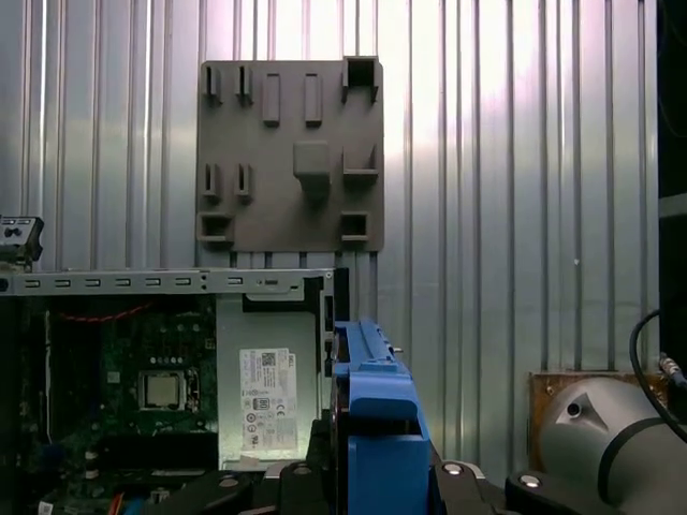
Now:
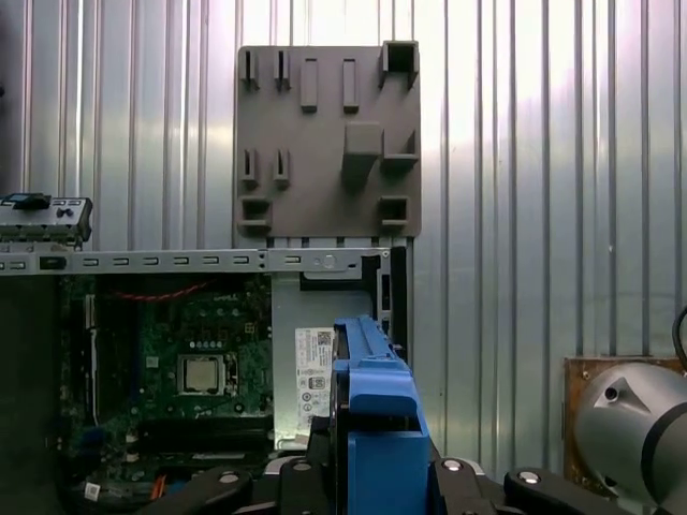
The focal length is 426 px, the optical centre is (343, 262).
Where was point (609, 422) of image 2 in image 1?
[570, 437]
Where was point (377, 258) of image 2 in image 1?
[320, 279]
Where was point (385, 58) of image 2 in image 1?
[345, 73]
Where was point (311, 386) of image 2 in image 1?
[256, 407]
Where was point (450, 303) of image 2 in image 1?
[413, 317]
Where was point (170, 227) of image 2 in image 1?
[133, 242]
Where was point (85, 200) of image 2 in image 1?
[35, 218]
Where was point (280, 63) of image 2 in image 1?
[241, 79]
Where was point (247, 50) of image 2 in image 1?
[208, 66]
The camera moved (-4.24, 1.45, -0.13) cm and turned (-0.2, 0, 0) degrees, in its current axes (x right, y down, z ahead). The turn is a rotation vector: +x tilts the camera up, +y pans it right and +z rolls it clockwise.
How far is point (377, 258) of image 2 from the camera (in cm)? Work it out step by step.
In image 1: (320, 279)
Lens distortion: small
Corrected for the turn = (320, 279) rotated by (0.2, 0, 0) degrees = (320, 278)
Shift in x = 320 − 377 = -57 px
Pixels from centre = 320 − 343 = -23 px
Depth = (focal length × move right − pixels from centre × move ahead) ÷ shift = (426 × (-4.24) − (-23) × (-0.13)) ÷ (-57) = (-1806.24 − 2.99) ÷ (-57) = -1809.23 ÷ (-57) = 31.7 cm
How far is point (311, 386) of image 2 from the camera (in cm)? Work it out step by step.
In image 1: (256, 407)
Lens distortion: small
Corrected for the turn = (256, 407) rotated by (0.2, 0, 0) degrees = (256, 405)
Shift in x = 256 − 311 = -55 px
Pixels from centre = 256 − 343 = -87 px
Depth = (focal length × move right − pixels from centre × move ahead) ÷ shift = (426 × (-4.24) − (-87) × (-0.13)) ÷ (-55) = (-1806.24 − 11.31) ÷ (-55) = -1817.55 ÷ (-55) = 33.0 cm
